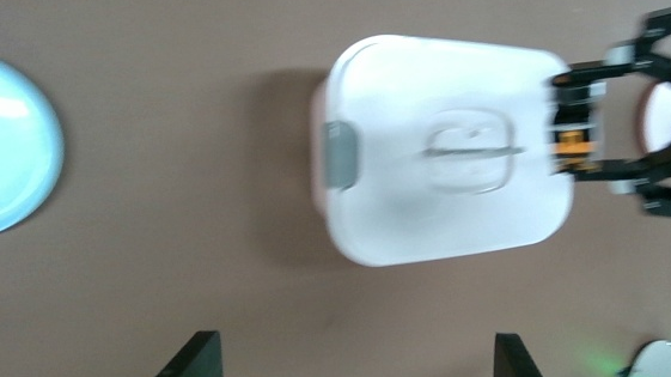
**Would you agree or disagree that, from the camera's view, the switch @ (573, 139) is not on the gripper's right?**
disagree

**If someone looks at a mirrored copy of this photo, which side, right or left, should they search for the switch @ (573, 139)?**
left

